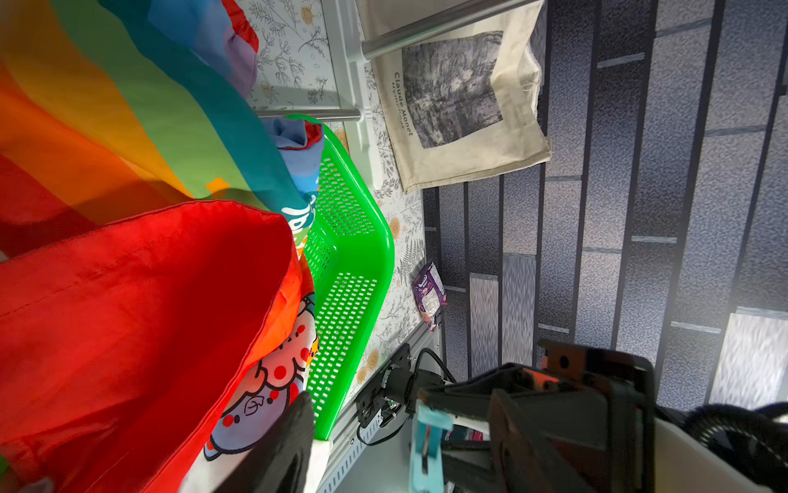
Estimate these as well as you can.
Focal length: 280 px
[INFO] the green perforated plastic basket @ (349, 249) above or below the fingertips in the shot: above
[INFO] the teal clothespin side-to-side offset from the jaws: 0.015 m right
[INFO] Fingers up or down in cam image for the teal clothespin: down
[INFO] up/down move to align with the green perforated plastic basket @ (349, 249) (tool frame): 0.122 m down
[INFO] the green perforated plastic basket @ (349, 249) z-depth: 0.452 m
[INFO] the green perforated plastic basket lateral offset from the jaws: 0.080 m left
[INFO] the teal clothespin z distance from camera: 0.125 m
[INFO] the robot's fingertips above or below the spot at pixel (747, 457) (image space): above
